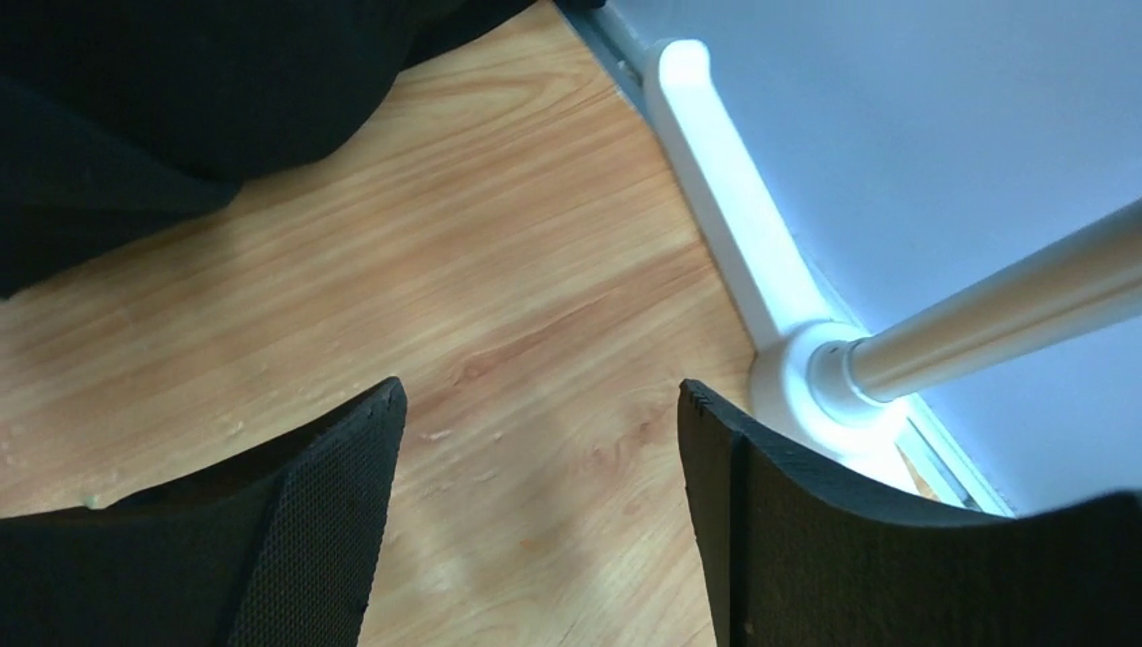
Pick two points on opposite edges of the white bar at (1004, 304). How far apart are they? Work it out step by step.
Real size ≈ 2.3 cm
Endpoints: (990, 276), (1028, 352)
Size in pixels = √((1028 - 990)² + (352 - 276)²) = 85 px
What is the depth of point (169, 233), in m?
0.207
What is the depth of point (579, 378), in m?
0.231
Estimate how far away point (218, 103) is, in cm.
14.8
